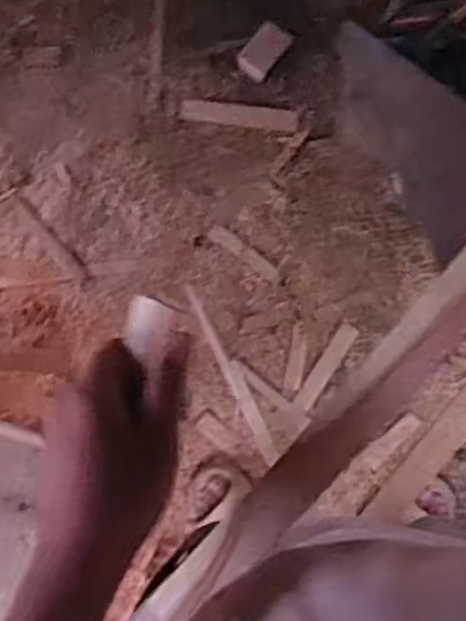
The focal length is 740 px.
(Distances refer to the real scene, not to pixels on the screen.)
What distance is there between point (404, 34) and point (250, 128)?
14.33 inches

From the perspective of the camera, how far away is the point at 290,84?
1.37m

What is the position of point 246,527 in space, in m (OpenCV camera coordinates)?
(0.009, 0.141, 0.495)

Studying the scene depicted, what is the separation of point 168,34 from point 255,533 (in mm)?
1142

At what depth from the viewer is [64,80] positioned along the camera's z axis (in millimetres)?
1398

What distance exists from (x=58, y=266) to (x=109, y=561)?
39.30 inches

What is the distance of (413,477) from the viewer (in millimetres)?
1339

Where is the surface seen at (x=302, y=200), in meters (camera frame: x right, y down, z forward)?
(0.128, -0.203, 1.350)

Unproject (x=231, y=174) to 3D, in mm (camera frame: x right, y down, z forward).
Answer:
(-3, -255, 1371)

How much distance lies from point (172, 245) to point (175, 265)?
1.47 inches

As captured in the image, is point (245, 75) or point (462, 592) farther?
point (245, 75)

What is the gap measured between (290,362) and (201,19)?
2.283 feet

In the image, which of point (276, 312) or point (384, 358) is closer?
point (384, 358)

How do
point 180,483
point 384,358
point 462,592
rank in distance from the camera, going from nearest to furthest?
1. point 462,592
2. point 384,358
3. point 180,483

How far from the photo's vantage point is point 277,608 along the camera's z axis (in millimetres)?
401

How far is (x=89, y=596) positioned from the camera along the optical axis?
16.49 inches

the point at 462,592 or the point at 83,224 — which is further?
the point at 83,224

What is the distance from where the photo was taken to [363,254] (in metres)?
1.34

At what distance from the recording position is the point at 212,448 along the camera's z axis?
4.296 ft

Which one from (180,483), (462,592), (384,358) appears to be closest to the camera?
(462,592)

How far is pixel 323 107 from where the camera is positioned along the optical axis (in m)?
1.35

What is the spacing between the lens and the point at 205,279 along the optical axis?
1331 millimetres

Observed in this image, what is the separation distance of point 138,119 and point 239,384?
1.756 feet
